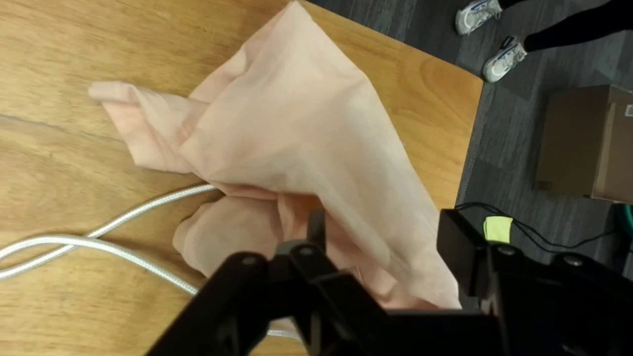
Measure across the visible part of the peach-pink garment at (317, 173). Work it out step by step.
Actual size: about 18.7 cm
Opposite edges: (175, 247), (396, 133)
Size in the image = sqrt((396 - 175)^2 + (247 - 133)^2) = 249 px
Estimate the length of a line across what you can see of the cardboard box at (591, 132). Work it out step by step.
Actual size: about 51.5 cm
Opposite edges: (583, 196), (597, 86)
Size in the image = sqrt((597 - 583)^2 + (196 - 86)^2) = 111 px
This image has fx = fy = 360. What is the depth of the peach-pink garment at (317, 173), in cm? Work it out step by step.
Depth = focal length * actual size / size in the image = 360 * 18.7 / 249 = 27.0 cm
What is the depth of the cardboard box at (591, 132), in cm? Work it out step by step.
Depth = focal length * actual size / size in the image = 360 * 51.5 / 111 = 167.0 cm
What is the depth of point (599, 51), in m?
1.99
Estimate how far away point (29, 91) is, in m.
0.23
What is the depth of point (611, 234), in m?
2.23
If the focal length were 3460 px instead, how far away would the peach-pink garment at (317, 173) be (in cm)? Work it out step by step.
Depth = focal length * actual size / size in the image = 3460 * 18.7 / 249 = 259.8 cm
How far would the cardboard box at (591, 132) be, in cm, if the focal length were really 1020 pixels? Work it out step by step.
Depth = focal length * actual size / size in the image = 1020 * 51.5 / 111 = 473.2 cm
